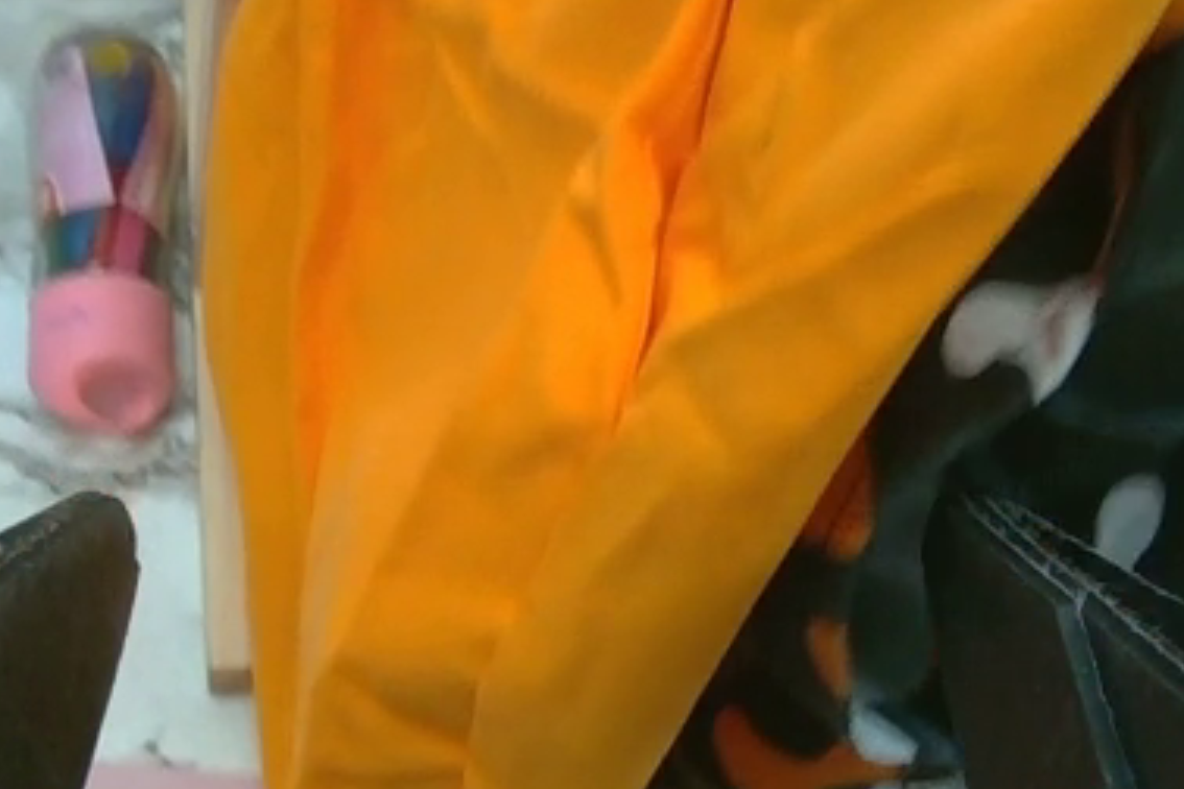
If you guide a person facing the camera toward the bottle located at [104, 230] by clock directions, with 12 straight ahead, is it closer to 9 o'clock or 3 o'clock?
3 o'clock
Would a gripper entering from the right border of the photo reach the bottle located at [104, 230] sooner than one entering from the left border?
no
